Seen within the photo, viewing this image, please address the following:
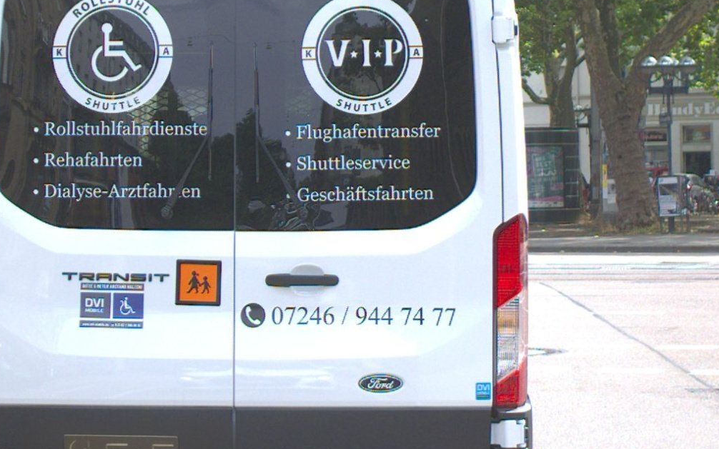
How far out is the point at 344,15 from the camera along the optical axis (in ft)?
25.3

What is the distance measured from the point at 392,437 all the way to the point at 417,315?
39 cm

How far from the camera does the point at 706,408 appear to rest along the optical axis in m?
15.3

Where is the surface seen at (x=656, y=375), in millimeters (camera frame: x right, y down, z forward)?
(2103, 1062, 17490)

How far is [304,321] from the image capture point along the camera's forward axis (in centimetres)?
768

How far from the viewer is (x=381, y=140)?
7704 millimetres

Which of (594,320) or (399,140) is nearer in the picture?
(399,140)

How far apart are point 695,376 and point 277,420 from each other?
10131 millimetres

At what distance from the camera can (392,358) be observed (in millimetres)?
7658

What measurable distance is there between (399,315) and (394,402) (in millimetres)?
271

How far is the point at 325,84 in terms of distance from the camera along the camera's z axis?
301 inches

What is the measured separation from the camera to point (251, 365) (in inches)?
301

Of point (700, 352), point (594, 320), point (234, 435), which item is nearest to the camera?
point (234, 435)

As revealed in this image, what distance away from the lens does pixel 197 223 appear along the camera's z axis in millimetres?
7513

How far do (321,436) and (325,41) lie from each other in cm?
123

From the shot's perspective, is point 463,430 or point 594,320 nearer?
point 463,430

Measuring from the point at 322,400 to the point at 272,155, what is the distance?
780 mm

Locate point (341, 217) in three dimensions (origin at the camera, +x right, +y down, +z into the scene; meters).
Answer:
(-0.06, -0.02, 7.72)

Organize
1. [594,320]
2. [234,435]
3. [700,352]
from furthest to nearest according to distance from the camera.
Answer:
[594,320] → [700,352] → [234,435]

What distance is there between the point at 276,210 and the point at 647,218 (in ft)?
160

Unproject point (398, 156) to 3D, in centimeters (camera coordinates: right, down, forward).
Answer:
(12, -21, 780)

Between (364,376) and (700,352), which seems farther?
(700,352)

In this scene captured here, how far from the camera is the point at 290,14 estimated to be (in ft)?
25.2
